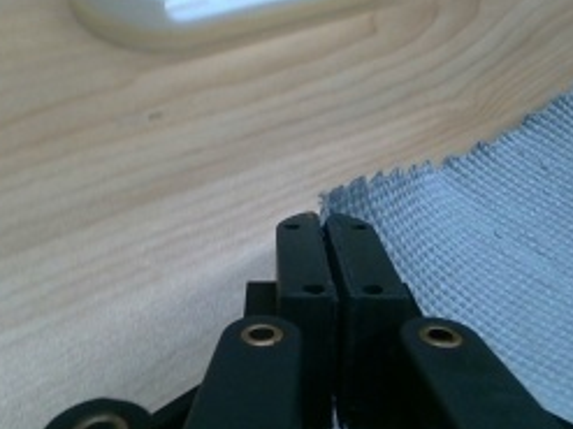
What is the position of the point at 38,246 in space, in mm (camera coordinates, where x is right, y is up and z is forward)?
(-70, -9, 138)

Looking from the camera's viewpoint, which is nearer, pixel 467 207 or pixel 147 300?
pixel 147 300

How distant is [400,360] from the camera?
0.071 meters

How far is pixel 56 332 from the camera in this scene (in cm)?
12.5

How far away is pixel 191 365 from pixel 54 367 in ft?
0.108

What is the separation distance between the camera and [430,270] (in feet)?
0.513

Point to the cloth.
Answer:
(569, 263)

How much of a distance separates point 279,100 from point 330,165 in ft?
0.121

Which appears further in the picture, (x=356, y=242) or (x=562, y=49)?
(x=562, y=49)

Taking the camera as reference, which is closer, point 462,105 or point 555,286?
point 555,286

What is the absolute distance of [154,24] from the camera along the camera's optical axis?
0.637 ft

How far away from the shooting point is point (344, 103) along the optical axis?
0.691ft

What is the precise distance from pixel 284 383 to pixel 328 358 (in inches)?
0.69

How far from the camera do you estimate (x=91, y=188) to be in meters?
0.155

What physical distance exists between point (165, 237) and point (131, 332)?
0.105 ft

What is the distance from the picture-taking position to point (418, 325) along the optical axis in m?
0.073

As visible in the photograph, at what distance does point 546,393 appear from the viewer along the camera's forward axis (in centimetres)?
13.5

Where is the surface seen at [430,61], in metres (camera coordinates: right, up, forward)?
(0.069, 0.074, 0.246)
